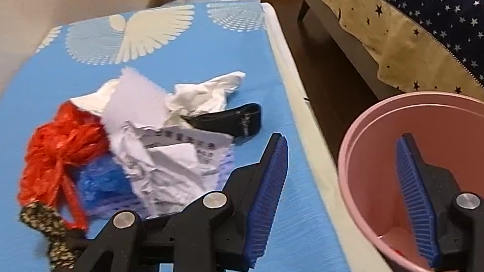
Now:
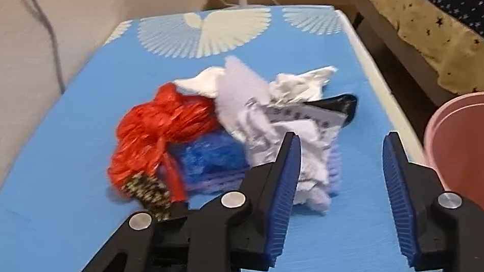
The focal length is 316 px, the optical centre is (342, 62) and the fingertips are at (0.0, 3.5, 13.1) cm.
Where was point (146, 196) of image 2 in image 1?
[41, 226]
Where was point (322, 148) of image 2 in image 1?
[204, 173]
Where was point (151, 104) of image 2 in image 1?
[51, 125]
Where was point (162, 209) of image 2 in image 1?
[58, 237]
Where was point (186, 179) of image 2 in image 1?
[83, 205]
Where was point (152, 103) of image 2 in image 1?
[52, 124]
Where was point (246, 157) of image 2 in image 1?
[130, 183]
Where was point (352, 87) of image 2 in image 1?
[262, 93]
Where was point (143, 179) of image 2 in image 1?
[38, 208]
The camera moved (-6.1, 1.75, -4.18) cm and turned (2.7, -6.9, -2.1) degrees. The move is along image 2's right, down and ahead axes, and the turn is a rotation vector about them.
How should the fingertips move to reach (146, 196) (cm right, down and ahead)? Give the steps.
Same point in image 1: (41, 226)
Lens distortion: too large to triangulate
Depth by eye ≈ 18.6 cm
Right of the camera ≈ -14.6 cm
Down from the camera ≈ 10.0 cm
From the fingertips = (right, down, depth) - fingertips = (-14.6, 10.0, 18.6) - (0.0, 3.5, 13.1) = (-14.6, 6.5, 5.5) cm
Between the fingers? no
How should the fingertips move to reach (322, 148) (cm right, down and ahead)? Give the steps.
Same point in image 1: (204, 173)
Lens distortion: too large to triangulate
Depth by eye ≈ 26.2 cm
Right of the camera ≈ -1.7 cm
Down from the camera ≈ 7.3 cm
From the fingertips = (right, down, depth) - fingertips = (-1.7, 7.3, 26.2) - (0.0, 3.5, 13.1) = (-1.7, 3.8, 13.1) cm
Between the fingers? no
